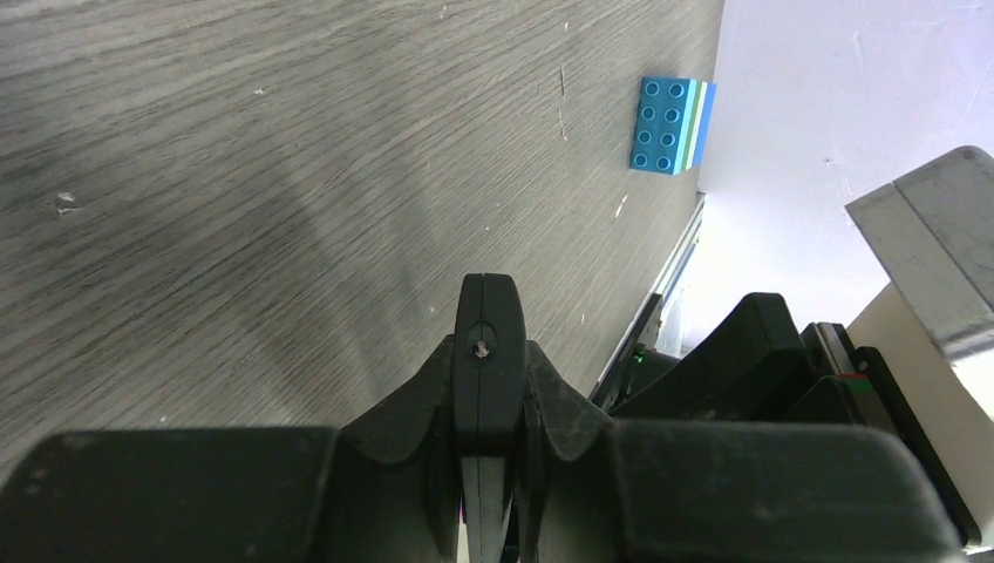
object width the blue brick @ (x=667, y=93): 0.035 m
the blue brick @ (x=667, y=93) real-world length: 0.062 m
